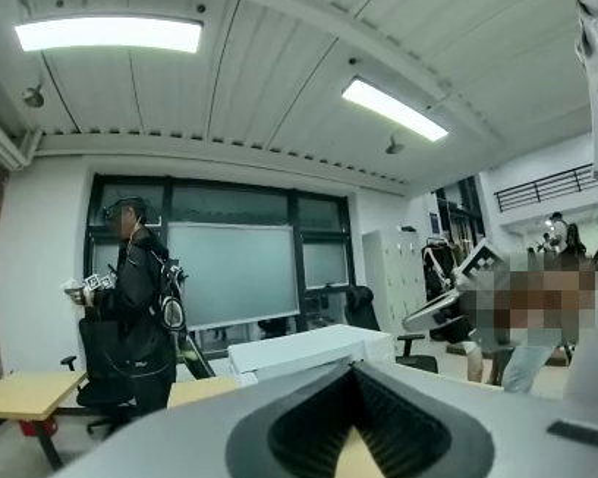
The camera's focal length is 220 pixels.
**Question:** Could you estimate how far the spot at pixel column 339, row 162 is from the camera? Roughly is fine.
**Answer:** About 2.8 m.

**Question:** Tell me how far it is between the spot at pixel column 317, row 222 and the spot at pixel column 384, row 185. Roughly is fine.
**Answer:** About 1.2 m.

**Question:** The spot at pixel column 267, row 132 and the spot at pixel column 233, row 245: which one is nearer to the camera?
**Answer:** The spot at pixel column 267, row 132.

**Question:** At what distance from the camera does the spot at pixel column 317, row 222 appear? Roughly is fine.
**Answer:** About 3.3 m.

